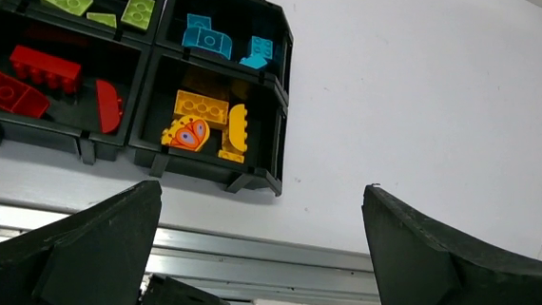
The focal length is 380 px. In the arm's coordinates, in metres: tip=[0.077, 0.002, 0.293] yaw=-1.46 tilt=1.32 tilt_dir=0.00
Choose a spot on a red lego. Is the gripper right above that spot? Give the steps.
Red lego: pixel (1, 90)
Spot straight below the gripper: (163, 266)
Gap right in the image ≈ -0.178 m
Gap up in the image ≈ 0.149 m
Image right, in the arm's axes = (cos(yaw), sin(yaw)) = (cos(-1.46), sin(-1.46)) = (0.111, -0.994)
Image up, in the arm's axes = (-sin(yaw), cos(yaw)) = (0.994, 0.111)
Move = gap right × image right + gap up × image up = -0.178 × (0.111, -0.994) + 0.149 × (0.994, 0.111) = (0.128, 0.193) m
New position = tip + move = (0.077, 0.002) + (0.128, 0.193) = (0.205, 0.195) m
Length of the move = √(0.128² + 0.193²) = 0.232 m
Lined up (within 0.02 m)? 0.232 ≥ 0.02, so no
